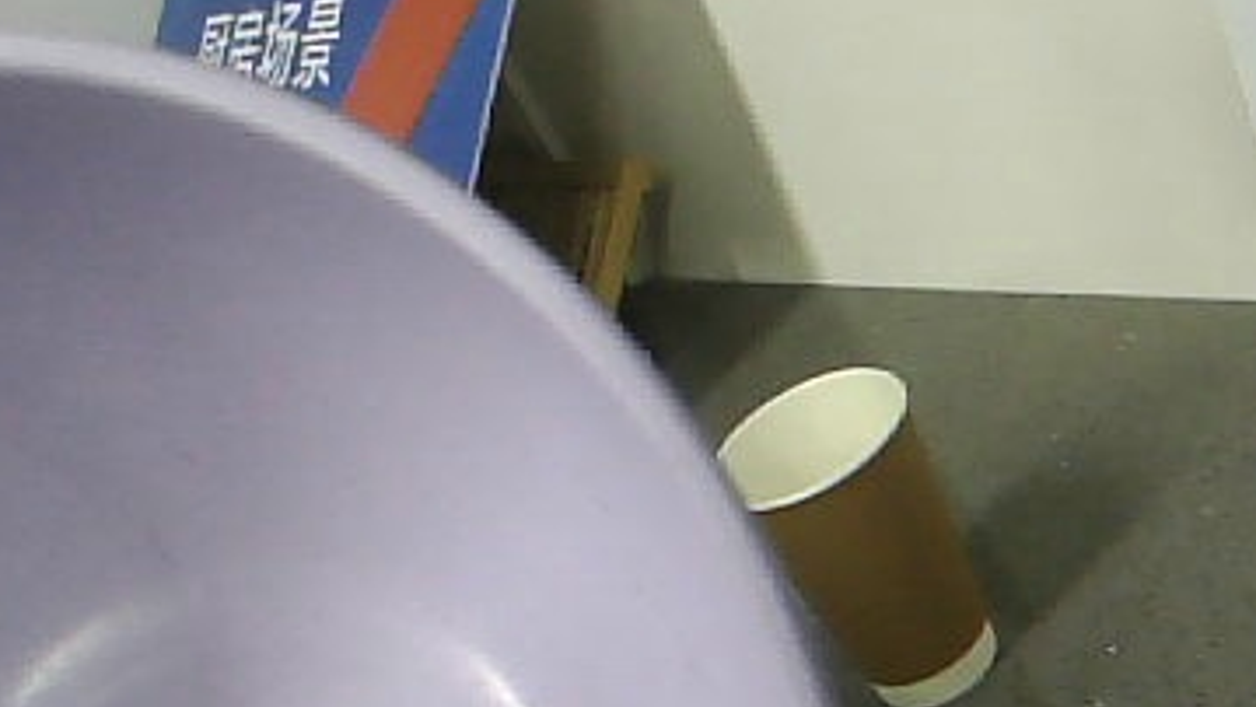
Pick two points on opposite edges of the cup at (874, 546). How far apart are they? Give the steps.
True span ~ 14.7 cm
Endpoints: (795, 387), (950, 697)
Apparent span = sqrt((950 - 795)**2 + (697 - 387)**2) = 347 px
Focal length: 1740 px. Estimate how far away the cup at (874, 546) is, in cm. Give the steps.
Distance = focal length * true span / apparent span = 1740 * 14.7 / 347 = 73.7 cm
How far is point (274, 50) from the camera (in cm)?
112.8
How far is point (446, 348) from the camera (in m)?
0.14
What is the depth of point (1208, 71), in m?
0.82
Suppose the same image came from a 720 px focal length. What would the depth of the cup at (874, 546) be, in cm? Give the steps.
Distance = focal length * true span / apparent span = 720 * 14.7 / 347 = 30.5 cm
